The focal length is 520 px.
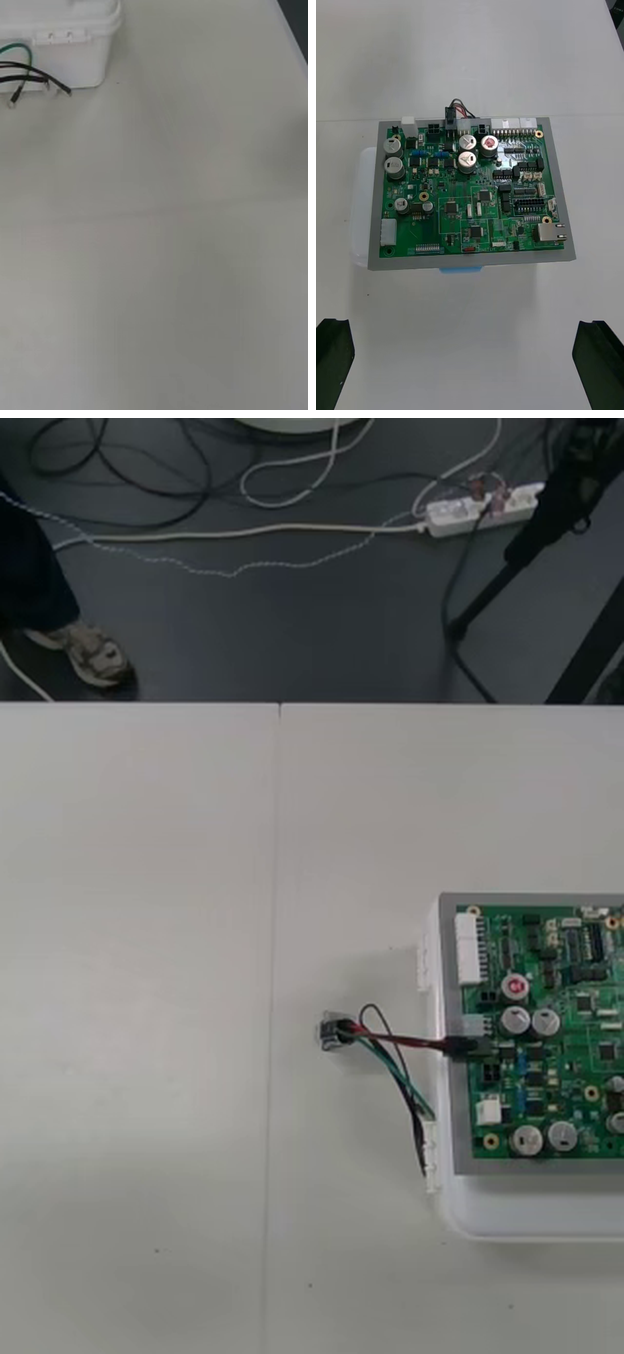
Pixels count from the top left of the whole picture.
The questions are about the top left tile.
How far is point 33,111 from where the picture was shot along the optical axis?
0.491m

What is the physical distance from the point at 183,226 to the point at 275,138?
0.471ft

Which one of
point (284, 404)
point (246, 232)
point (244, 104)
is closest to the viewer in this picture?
point (284, 404)

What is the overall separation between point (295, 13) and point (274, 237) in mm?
1452

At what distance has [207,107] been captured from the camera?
0.528m

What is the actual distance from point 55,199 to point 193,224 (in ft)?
0.406

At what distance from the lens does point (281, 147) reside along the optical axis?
0.520 meters

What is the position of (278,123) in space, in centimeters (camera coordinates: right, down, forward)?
(12.8, -8.5, 53.4)

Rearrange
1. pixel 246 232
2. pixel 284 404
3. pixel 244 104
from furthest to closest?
1. pixel 244 104
2. pixel 246 232
3. pixel 284 404

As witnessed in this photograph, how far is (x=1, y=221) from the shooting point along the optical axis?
0.436 m

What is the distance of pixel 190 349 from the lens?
418 millimetres

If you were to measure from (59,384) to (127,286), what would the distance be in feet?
0.297

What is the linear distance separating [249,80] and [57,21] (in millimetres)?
239

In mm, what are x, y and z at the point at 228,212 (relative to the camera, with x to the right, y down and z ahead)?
(67, 6, 476)

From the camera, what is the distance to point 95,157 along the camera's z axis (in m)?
0.478

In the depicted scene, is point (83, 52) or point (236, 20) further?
point (236, 20)

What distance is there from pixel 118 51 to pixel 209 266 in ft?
0.823

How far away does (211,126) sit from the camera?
518 millimetres

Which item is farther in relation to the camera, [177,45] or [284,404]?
[177,45]

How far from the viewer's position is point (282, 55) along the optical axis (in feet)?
1.907

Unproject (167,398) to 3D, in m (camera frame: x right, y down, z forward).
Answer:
(0.009, 0.141, 0.398)

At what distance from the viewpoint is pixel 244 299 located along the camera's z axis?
0.443 meters

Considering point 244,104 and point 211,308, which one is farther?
point 244,104
